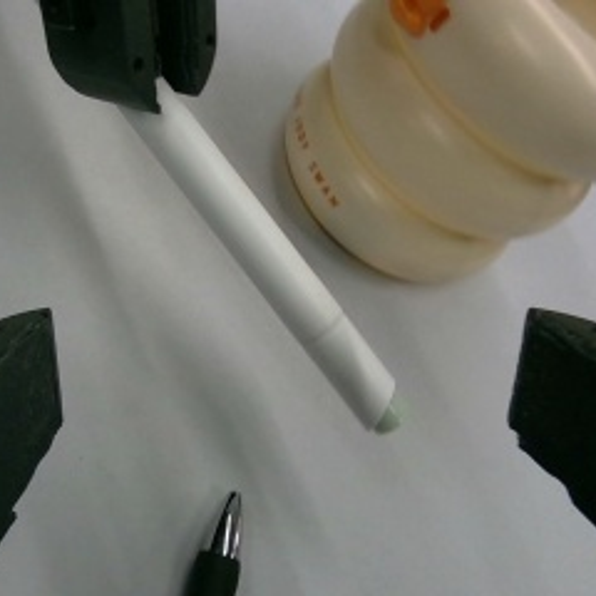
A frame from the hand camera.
1. I'd like to know the distance between the white tube at 172,132 and the pen at 214,567.
10.1 cm
2. Give me the longest visible dimension of the white tube.
8.8 cm
3. open gripper how much for the white tube?
1.1 cm
